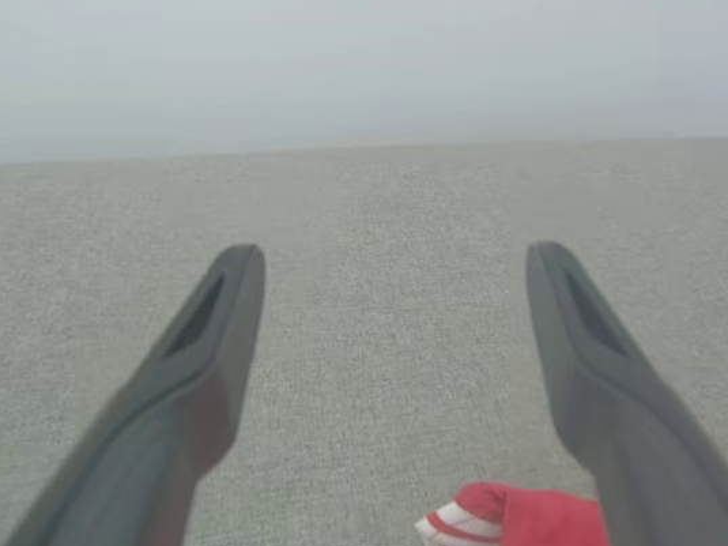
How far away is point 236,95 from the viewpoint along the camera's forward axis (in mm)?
644

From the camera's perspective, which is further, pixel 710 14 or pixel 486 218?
pixel 710 14

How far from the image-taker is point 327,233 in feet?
1.276

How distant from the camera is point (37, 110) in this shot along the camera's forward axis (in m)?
0.643

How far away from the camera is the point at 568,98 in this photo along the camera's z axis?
26.59 inches

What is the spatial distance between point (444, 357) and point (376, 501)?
0.079m

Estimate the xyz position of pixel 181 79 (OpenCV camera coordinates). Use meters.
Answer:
(-0.171, -0.184, 0.631)

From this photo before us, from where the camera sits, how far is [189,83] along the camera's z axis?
0.633 m

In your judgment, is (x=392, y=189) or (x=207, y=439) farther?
(x=392, y=189)

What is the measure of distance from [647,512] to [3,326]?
0.330 meters

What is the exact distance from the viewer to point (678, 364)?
0.307 m

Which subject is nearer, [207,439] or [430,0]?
[207,439]

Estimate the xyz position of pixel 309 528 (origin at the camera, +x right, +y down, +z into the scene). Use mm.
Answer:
(-19, 90, 249)

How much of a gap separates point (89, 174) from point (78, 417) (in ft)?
0.736

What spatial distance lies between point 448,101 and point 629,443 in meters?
0.628

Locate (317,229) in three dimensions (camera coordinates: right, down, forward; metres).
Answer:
(-0.026, -0.027, 0.394)

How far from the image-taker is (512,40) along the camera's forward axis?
631 millimetres

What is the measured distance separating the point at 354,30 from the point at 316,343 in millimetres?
392

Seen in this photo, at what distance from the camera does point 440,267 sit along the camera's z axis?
0.363 m

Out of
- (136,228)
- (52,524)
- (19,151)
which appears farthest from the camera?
(19,151)

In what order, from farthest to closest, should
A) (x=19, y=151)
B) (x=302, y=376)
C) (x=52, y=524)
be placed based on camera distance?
(x=19, y=151), (x=302, y=376), (x=52, y=524)

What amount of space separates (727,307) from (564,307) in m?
0.301

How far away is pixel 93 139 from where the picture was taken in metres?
0.666
